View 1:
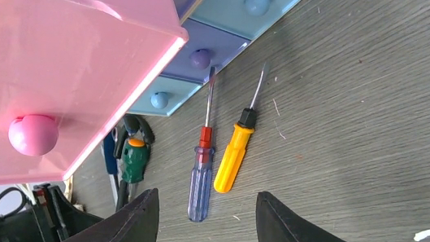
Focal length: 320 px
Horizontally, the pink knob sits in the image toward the left.
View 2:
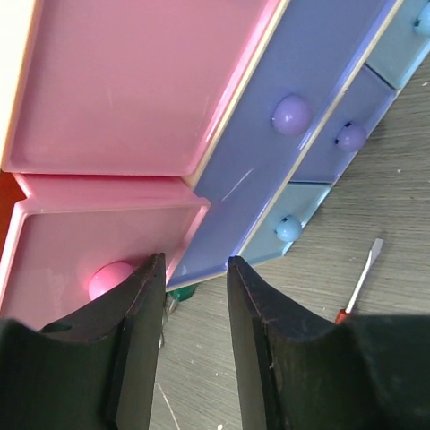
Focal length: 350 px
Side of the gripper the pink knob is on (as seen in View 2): left
